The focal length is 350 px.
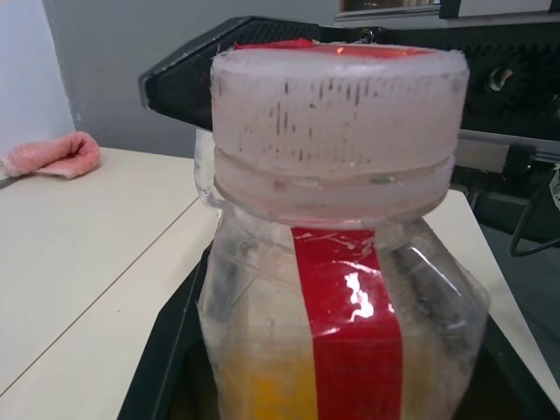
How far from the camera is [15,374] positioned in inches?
9.44

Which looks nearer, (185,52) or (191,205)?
(185,52)

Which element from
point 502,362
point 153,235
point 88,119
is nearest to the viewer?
point 502,362

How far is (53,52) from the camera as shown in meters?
0.636

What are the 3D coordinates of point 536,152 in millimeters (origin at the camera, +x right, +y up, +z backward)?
(64, 14, -84)

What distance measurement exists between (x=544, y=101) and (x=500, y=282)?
0.319 meters

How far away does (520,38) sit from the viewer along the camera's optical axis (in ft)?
0.260

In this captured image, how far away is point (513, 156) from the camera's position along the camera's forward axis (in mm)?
87

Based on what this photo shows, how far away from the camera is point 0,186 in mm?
498

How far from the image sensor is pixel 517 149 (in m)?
0.086

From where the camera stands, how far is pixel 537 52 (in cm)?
7.9

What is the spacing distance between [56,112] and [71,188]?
0.865 ft

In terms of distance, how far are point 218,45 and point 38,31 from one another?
726 mm

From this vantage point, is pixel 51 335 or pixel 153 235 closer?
pixel 51 335

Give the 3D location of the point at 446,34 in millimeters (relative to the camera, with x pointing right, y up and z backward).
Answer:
(41, 44, -85)

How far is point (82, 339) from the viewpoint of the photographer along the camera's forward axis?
265 mm

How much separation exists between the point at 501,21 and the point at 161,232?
38.0 cm
